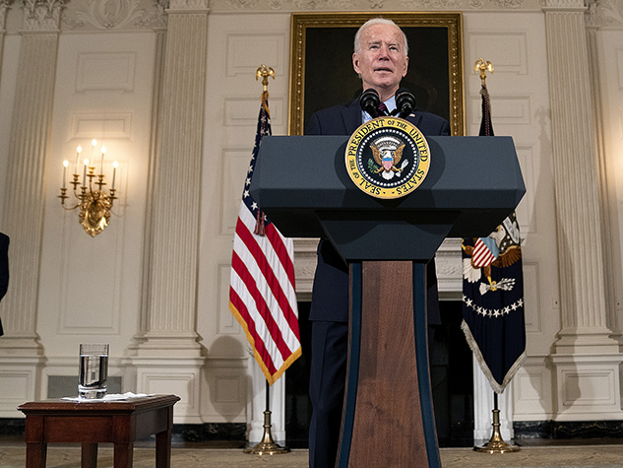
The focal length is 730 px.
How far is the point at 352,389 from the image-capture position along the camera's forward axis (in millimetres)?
1509

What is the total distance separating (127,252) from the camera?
6.78 m

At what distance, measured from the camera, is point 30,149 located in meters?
6.98

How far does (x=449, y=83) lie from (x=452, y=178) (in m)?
5.24

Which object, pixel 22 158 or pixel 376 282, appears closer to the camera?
pixel 376 282

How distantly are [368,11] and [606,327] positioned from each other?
3.52m

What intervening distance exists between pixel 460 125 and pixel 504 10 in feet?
4.10

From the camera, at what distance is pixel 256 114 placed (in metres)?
6.61

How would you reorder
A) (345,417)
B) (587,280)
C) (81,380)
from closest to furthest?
(345,417) < (81,380) < (587,280)

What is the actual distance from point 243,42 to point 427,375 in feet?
18.8

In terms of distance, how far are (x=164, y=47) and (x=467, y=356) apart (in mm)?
4003

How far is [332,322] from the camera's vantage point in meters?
1.82

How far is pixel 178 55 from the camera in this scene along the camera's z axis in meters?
6.76

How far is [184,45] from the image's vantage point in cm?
677

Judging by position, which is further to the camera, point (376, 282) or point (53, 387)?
point (53, 387)

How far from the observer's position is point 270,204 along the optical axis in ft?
4.92

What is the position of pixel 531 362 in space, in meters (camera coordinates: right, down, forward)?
(1.84, 1.07, 6.01)

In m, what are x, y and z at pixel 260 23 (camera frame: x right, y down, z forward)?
(-0.47, -1.95, 6.80)

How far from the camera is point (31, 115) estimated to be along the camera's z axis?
7.05 m

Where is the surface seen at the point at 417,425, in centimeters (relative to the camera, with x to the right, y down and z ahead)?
(22, 39, 148)

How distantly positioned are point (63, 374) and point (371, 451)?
5685mm

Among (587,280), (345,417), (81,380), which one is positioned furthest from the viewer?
(587,280)

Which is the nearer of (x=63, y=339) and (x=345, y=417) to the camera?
(x=345, y=417)
